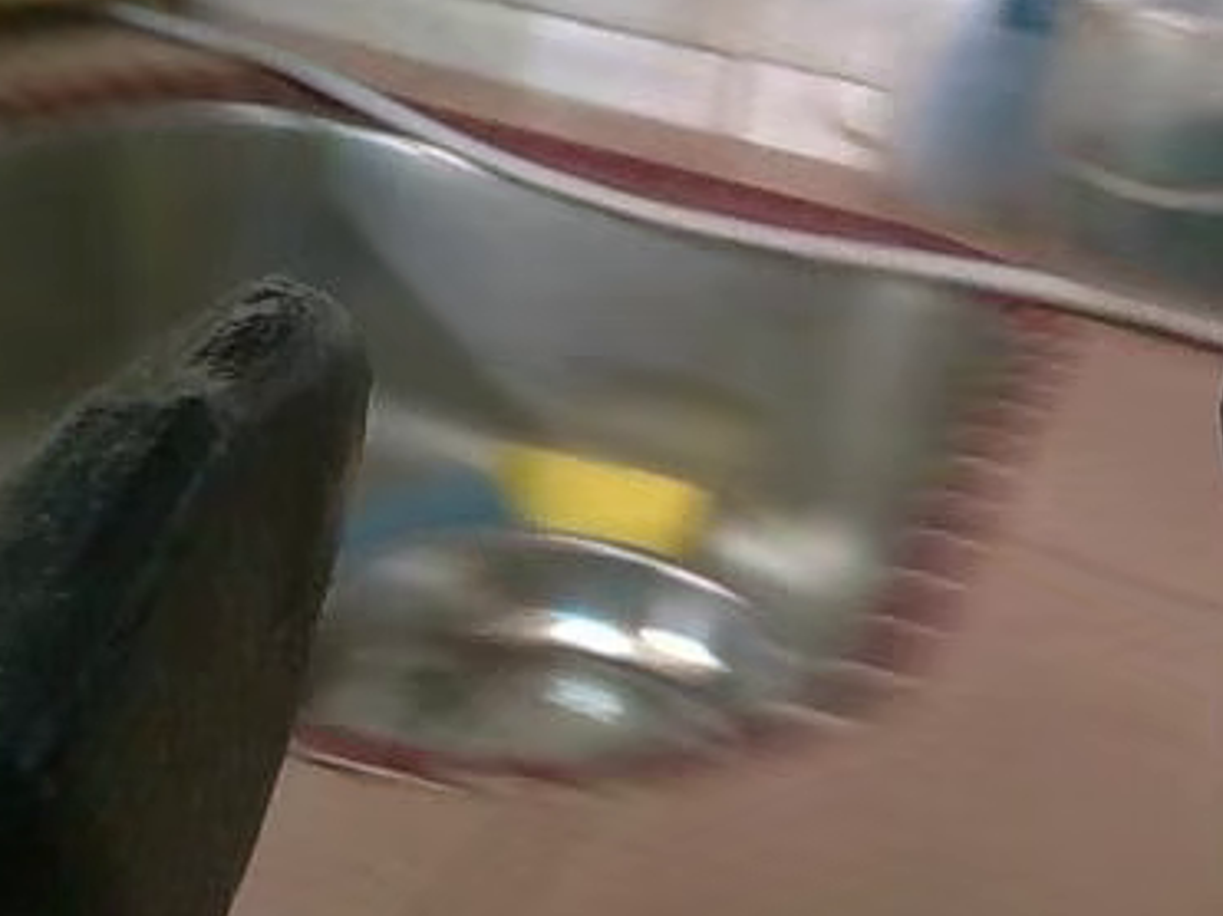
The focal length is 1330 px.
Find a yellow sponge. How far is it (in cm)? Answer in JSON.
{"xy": [591, 499], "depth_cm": 51.1}
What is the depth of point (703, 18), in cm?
56.5
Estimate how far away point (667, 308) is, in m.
0.502
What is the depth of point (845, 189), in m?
0.521
